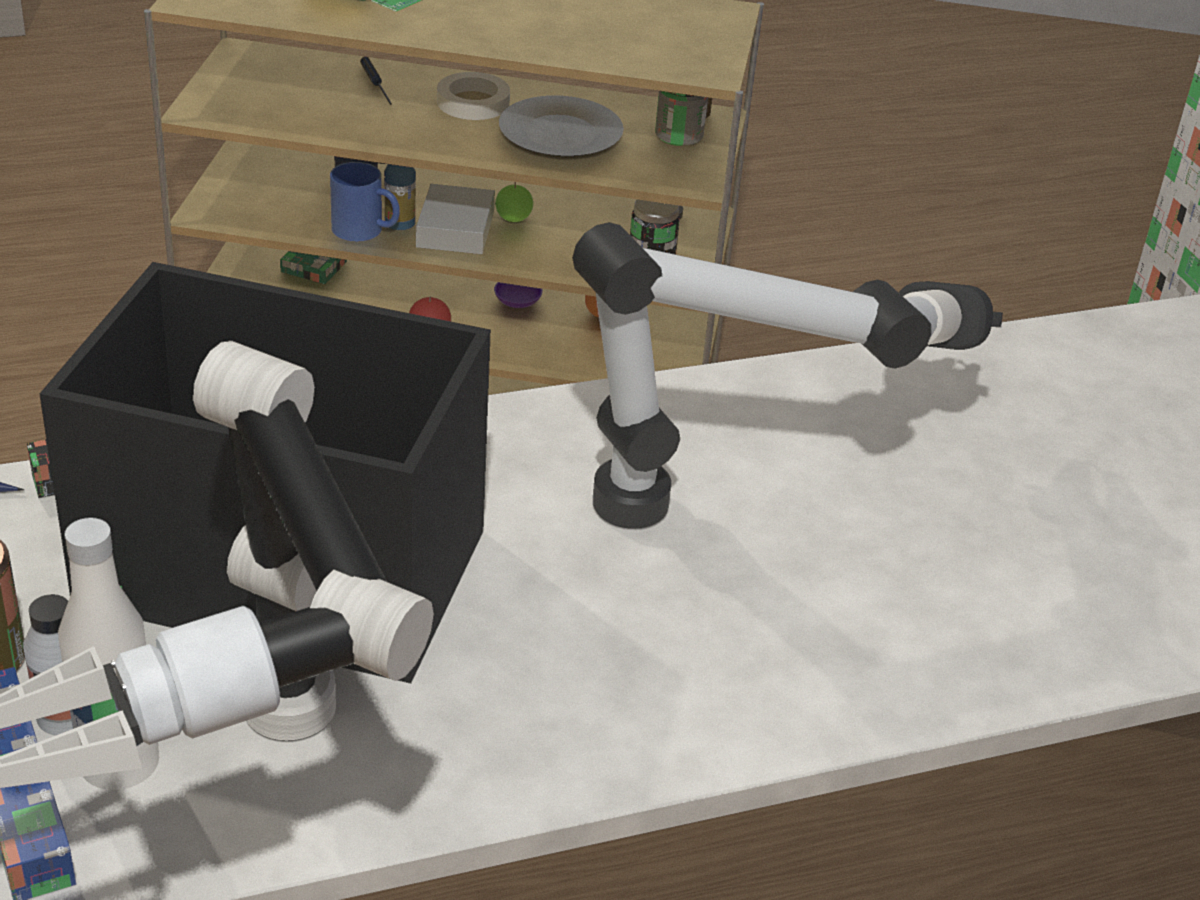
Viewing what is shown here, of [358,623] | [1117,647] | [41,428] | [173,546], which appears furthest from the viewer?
[41,428]

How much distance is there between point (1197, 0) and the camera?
14.794 feet

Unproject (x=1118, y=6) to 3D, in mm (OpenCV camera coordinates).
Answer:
(1286, -1100, 4551)

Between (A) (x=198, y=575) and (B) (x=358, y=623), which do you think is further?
(A) (x=198, y=575)

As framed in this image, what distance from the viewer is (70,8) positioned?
4.258 meters

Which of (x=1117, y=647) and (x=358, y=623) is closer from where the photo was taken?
(x=358, y=623)

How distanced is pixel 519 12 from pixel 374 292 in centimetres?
58.2

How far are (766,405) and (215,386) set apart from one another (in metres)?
0.736

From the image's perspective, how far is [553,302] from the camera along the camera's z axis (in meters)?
3.077

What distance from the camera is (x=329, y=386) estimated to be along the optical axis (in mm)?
1580

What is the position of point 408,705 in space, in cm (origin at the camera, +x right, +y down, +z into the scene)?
(-15.4, 20.5, 147.5)

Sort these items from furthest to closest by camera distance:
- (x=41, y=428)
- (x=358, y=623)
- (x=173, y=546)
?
(x=41, y=428)
(x=173, y=546)
(x=358, y=623)

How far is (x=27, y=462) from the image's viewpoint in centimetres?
168.2

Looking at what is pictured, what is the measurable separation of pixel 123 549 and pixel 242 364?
0.327m

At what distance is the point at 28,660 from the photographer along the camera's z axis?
1384 mm

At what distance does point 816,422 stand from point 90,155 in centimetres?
236.6

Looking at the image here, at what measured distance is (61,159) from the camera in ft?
12.193

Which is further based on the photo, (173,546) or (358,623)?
(173,546)

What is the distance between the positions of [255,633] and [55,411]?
0.396 meters

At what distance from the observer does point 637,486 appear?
5.413 feet

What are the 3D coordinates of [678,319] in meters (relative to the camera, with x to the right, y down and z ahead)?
(0.131, -0.218, 3.062)

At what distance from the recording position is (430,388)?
155.4 cm

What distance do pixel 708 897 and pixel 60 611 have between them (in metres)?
1.219
